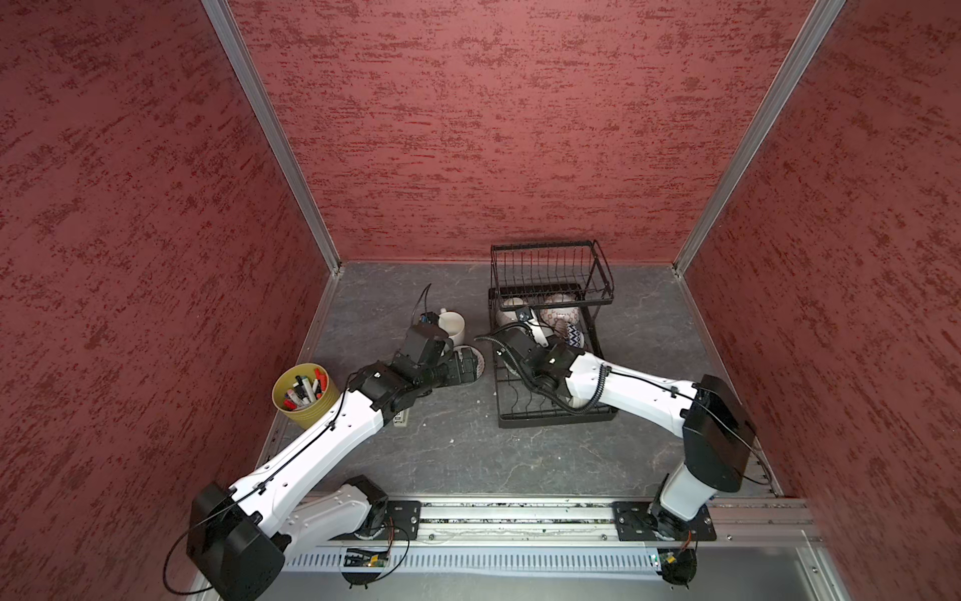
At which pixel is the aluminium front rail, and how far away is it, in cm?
(735, 522), 76.6 cm
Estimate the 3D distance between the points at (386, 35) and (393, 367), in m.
0.69
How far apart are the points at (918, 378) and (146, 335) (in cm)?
124.1
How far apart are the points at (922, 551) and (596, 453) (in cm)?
51.6
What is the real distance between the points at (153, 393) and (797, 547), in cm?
123.7
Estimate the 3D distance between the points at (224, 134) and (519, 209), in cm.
73.1
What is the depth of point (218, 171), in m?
0.75
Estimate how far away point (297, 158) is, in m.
0.98
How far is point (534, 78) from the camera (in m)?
0.82
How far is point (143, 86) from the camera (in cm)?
58.6
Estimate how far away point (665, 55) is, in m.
0.79
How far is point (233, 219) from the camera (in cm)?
79.3
